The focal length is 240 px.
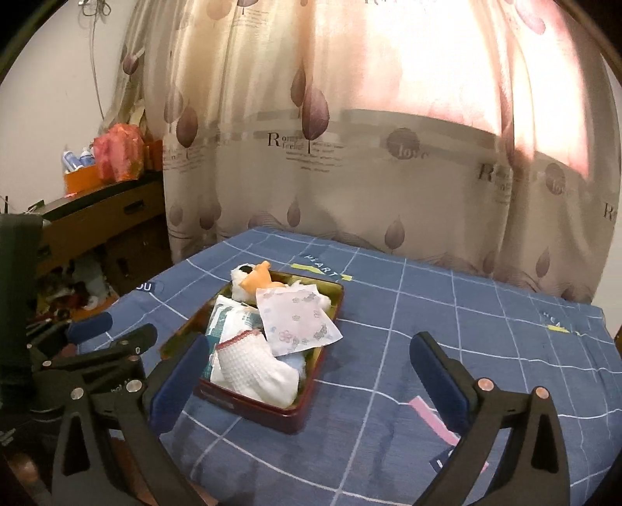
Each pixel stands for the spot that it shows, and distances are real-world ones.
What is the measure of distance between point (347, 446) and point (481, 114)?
65.4 cm

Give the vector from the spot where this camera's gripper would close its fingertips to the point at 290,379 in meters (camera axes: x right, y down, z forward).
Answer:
(-0.020, 0.070, 0.075)

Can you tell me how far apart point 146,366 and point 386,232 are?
577 mm

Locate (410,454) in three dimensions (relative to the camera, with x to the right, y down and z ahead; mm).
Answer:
(103, 193, 172)

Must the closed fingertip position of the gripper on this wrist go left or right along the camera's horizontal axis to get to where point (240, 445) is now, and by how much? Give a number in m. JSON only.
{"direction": "left", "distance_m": 0.070}

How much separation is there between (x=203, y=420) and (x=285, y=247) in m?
0.47

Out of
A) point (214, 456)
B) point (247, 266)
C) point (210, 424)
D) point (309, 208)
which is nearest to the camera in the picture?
point (214, 456)

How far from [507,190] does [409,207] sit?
0.25 meters

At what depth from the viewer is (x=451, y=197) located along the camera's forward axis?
47.7 centimetres

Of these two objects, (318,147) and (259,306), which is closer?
(259,306)

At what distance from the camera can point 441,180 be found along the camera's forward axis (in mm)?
472

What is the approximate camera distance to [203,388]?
0.687ft

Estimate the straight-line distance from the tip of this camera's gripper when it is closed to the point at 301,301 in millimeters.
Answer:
164

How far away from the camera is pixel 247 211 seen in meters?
0.74

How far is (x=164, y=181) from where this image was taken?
64.2 centimetres

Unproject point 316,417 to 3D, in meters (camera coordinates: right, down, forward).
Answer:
(0.007, 0.165, 0.223)

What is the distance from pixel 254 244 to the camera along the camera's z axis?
2.032 ft

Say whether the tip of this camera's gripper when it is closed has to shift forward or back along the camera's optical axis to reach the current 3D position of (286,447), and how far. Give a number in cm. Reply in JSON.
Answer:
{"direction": "forward", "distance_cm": 5.6}

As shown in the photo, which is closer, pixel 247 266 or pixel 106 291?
pixel 247 266

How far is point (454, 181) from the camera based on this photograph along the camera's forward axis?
0.46m

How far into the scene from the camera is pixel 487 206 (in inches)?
17.17

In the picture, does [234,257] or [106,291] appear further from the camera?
[106,291]

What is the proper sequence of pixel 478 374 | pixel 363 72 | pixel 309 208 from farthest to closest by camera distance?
pixel 309 208, pixel 363 72, pixel 478 374

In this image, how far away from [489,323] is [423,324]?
152 mm

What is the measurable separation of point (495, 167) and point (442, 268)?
0.946 ft

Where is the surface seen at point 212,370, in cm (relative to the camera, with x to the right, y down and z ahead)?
(-11.3, 12.2, 24.2)

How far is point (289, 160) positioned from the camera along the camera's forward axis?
61.0 centimetres
